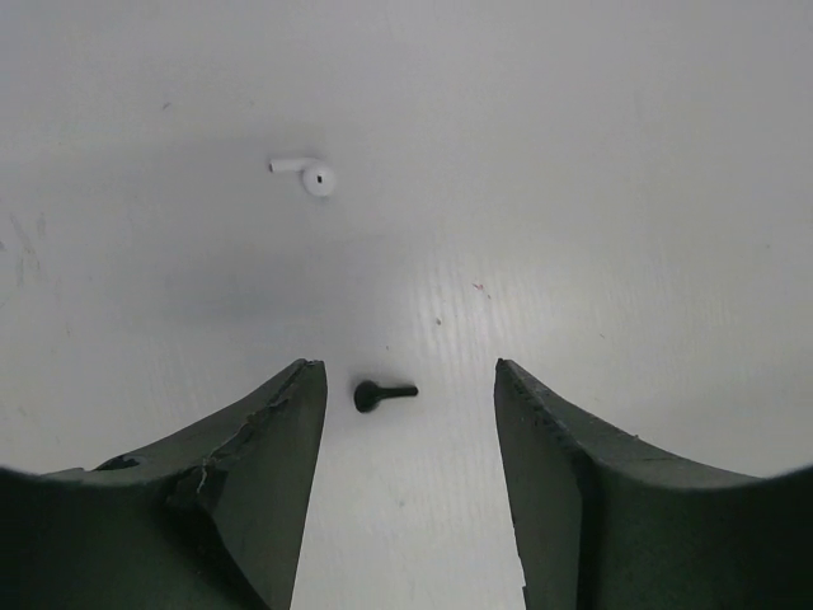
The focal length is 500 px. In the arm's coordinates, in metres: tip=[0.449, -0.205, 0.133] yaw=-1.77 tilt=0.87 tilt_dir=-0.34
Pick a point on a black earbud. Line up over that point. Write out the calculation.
Black earbud: at (369, 394)
Spot straight below the gripper: (375, 342)
Gap right in the picture ≈ -0.004 m
Gap up in the picture ≈ -0.026 m
Picture right, in the arm's axes = (cos(yaw), sin(yaw)) = (cos(-1.77), sin(-1.77)) = (-0.198, -0.980)
Picture up, in the arm's axes = (-sin(yaw), cos(yaw)) = (0.980, -0.198)
Move = gap right × picture right + gap up × picture up = -0.004 × (-0.198, -0.980) + (-0.026) × (0.980, -0.198) = (-0.025, 0.009) m
Target = tip + move = (0.449, -0.205) + (-0.025, 0.009) = (0.424, -0.196) m
Distance to move = √((-0.025)² + 0.009²) = 0.027 m
Lined up before moving (within 0.02 m)? 0.027 ≥ 0.02, so no
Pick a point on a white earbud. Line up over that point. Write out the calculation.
White earbud: at (318, 177)
Spot straight below the gripper: (375, 342)
Gap right in the picture ≈ -0.029 m
Gap up in the picture ≈ 0.083 m
Picture right, in the arm's axes = (cos(yaw), sin(yaw)) = (cos(-1.77), sin(-1.77)) = (-0.198, -0.980)
Picture up, in the arm's axes = (-sin(yaw), cos(yaw)) = (0.980, -0.198)
Move = gap right × picture right + gap up × picture up = -0.029 × (-0.198, -0.980) + 0.083 × (0.980, -0.198) = (0.087, 0.012) m
Target = tip + move = (0.449, -0.205) + (0.087, 0.012) = (0.536, -0.193) m
Distance to move = √(0.087² + 0.012²) = 0.088 m
Lined up before moving (within 0.02 m)? 0.088 ≥ 0.02, so no
